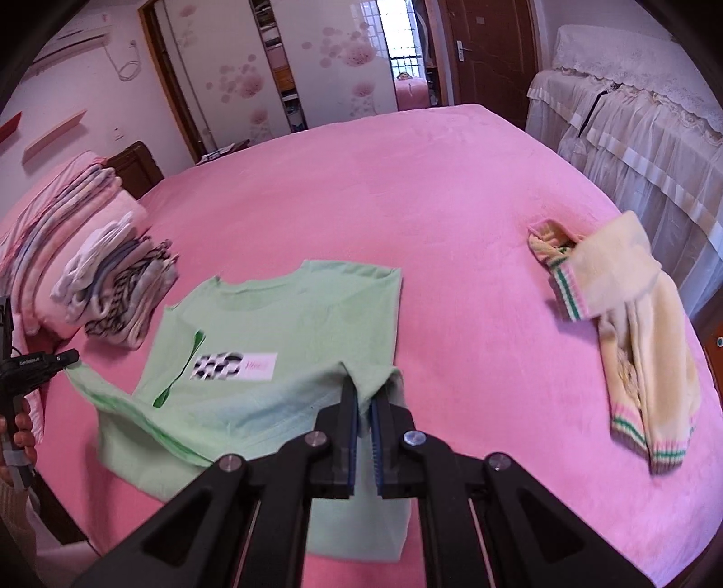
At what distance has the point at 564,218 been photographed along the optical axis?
37.1cm

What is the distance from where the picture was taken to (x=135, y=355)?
0.404 meters

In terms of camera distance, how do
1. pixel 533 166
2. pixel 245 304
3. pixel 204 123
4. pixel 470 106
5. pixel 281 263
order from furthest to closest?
1. pixel 204 123
2. pixel 470 106
3. pixel 533 166
4. pixel 281 263
5. pixel 245 304

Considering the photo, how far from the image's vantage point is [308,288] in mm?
377

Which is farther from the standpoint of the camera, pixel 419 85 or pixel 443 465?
pixel 419 85

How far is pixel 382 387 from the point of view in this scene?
0.339ft

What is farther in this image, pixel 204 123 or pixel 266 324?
pixel 204 123

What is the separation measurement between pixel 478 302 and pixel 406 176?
38.6 cm

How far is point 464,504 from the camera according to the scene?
0.048 m

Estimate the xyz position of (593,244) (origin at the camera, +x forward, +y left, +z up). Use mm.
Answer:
(211, -245, 71)

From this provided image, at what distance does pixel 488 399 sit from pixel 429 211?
0.332 m

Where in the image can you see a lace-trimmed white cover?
(633, 118)

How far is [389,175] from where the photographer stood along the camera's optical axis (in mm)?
578

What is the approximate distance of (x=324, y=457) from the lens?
0.071m

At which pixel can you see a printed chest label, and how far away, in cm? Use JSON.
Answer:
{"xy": [257, 366], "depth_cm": 31.3}

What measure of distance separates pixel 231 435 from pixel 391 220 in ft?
1.310

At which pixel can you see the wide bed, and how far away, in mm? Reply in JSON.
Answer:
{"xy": [452, 217], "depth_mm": 425}

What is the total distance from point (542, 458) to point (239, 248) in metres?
0.588

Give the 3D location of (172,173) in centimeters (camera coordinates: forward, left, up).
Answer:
(160.4, 150.7, 109.0)

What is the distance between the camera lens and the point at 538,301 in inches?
11.37
